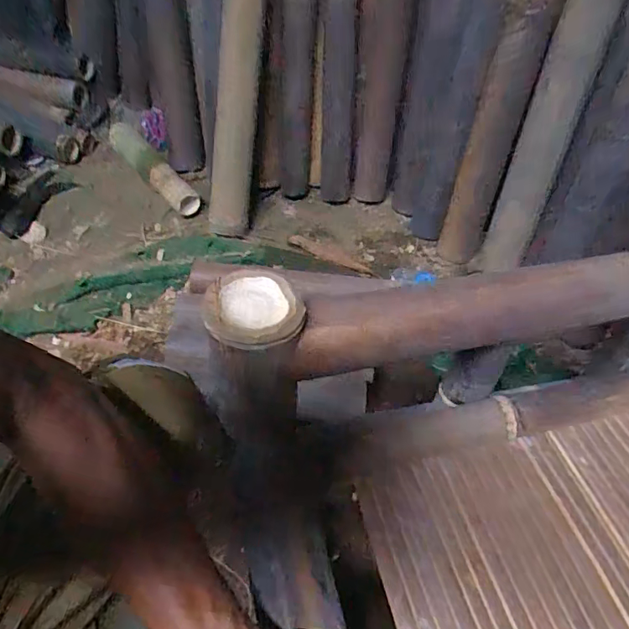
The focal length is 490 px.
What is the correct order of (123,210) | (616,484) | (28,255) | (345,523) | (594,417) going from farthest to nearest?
(123,210) > (28,255) > (594,417) > (616,484) > (345,523)

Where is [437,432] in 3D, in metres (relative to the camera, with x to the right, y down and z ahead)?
(0.115, 0.110, 0.462)

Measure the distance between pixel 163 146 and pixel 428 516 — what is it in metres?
1.113

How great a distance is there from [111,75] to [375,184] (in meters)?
0.721

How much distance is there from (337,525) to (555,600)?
0.570ft

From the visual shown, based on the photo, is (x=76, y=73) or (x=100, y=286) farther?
(x=76, y=73)

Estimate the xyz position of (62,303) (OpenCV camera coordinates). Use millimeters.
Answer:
(-470, -21, 924)

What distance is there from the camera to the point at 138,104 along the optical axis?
1236 mm

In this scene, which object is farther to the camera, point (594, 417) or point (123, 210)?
point (123, 210)

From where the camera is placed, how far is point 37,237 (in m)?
0.999

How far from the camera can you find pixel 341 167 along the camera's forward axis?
1.077 meters

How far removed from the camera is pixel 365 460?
0.444 metres

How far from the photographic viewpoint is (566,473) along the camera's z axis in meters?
0.452

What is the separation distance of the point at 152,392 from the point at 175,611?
15.9 centimetres

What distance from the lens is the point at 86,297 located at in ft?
3.021

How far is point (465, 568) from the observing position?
38.9 cm

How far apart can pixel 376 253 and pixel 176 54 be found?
0.620 metres

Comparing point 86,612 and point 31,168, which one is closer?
point 86,612

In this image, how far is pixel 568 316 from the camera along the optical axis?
1.406 ft

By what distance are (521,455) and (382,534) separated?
15.2 centimetres

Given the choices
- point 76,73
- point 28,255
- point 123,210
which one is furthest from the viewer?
point 76,73

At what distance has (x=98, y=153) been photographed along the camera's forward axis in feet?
3.872

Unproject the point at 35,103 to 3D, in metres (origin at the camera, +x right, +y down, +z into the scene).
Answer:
(-0.655, -0.496, 1.163)
